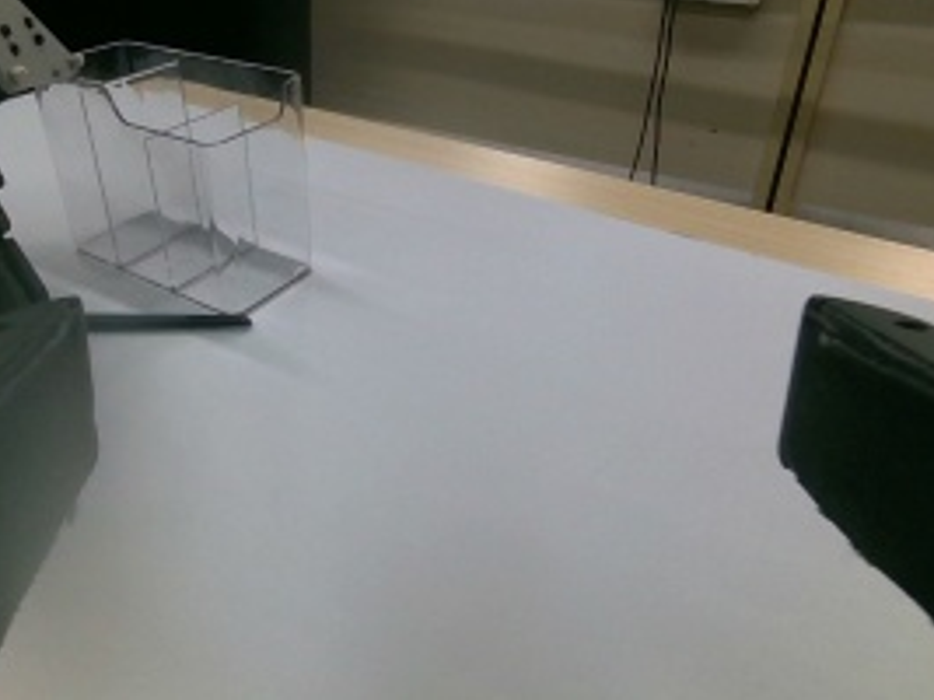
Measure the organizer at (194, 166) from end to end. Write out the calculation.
True size ≈ 12.1 cm
Edges: (174, 50), (174, 288)
Apparent size = 288 − 50 = 238 px
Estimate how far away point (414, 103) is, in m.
1.706
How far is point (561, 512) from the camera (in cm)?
24.7
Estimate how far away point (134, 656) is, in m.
0.208
